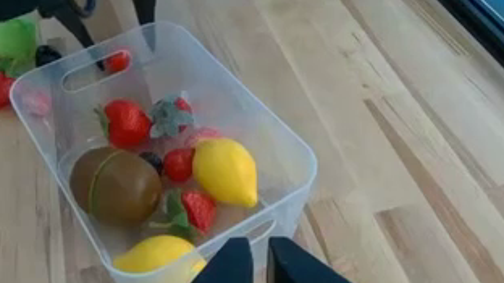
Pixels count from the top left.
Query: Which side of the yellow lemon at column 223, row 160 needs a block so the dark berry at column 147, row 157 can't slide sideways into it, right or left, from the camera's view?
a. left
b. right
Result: a
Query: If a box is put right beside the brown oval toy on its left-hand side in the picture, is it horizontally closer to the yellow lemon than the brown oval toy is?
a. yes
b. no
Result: b
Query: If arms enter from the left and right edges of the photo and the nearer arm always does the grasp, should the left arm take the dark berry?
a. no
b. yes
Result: b
